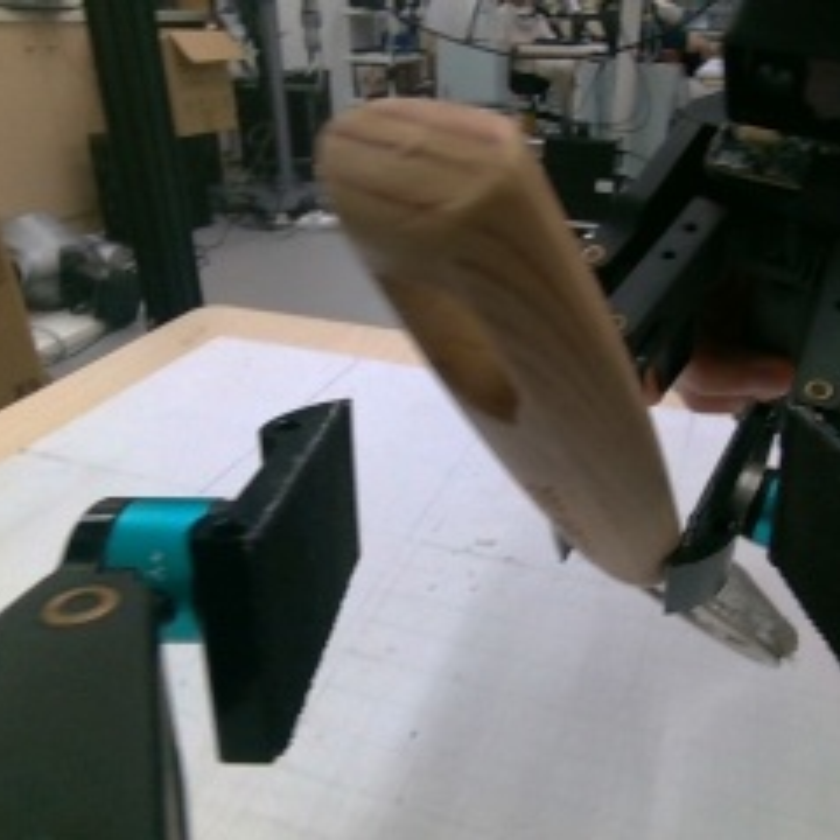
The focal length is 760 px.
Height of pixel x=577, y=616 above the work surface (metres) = 0.000
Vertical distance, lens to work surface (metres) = 0.247
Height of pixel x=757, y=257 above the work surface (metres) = 0.192
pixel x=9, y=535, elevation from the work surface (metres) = 0.000
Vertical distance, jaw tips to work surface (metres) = 0.186
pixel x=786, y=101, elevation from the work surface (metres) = 0.230
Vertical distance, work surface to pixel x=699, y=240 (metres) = 0.198
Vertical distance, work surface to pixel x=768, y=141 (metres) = 0.220
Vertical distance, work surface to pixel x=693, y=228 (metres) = 0.200
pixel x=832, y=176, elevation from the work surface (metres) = 0.214
